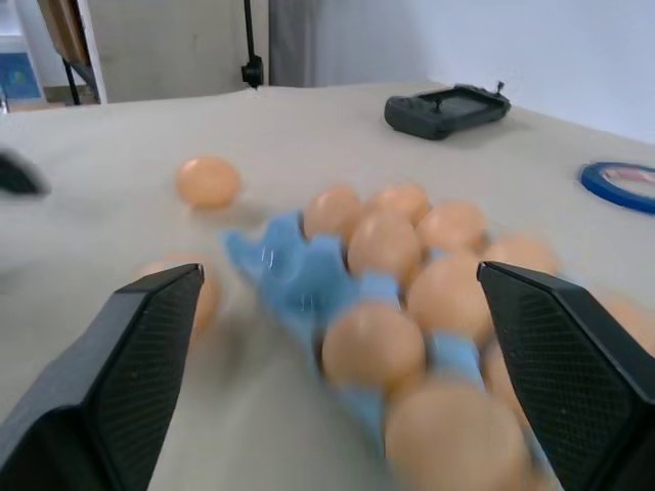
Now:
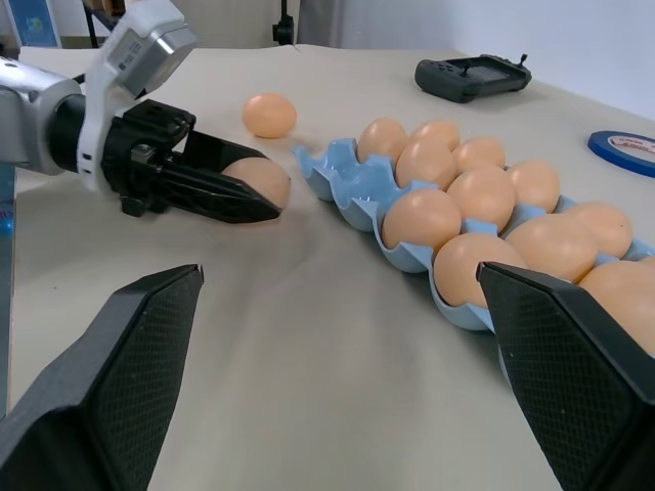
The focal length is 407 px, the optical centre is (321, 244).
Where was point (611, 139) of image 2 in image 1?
[605, 172]
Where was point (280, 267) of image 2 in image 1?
[190, 415]
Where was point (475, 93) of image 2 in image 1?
[450, 129]
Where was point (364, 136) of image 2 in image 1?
[312, 209]
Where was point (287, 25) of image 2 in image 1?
[255, 65]
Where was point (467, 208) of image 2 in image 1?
[435, 313]
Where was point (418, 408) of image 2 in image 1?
out of view
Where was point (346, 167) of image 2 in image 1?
[289, 252]
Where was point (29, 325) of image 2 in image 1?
out of view
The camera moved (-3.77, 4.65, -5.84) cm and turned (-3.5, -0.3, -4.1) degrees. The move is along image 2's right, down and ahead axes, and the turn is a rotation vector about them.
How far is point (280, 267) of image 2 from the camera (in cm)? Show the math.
Same point in image 1: (190, 415)
Lens distortion: small
With the camera's turn undone = (190, 415) rotated by (3.5, 0.3, 4.1) degrees = (185, 377)
Disparity in y = 377 − 267 = 110 px
Pixels from centre = 377 − 244 = 133 px
Depth = (focal length × move down − pixels from centre × move ahead) / disparity = (407 × 4.65 − 133 × (-5.84)) / 110 = (1892.55 − (-776.72)) / 110 = 2669.27 / 110 = 24.3 cm
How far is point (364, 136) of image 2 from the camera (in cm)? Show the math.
Same point in image 1: (312, 209)
Lens distortion: small
With the camera's turn undone = (312, 209) rotated by (3.5, 0.3, 4.1) degrees = (318, 183)
Disparity in y = 183 − 136 = 47 px
Pixels from centre = 183 − 244 = -61 px
Depth = (focal length × move down − pixels from centre × move ahead) / disparity = (407 × 4.65 − (-61) × (-5.84)) / 47 = (1892.55 − 356.24) / 47 = 1536.31 / 47 = 32.7 cm
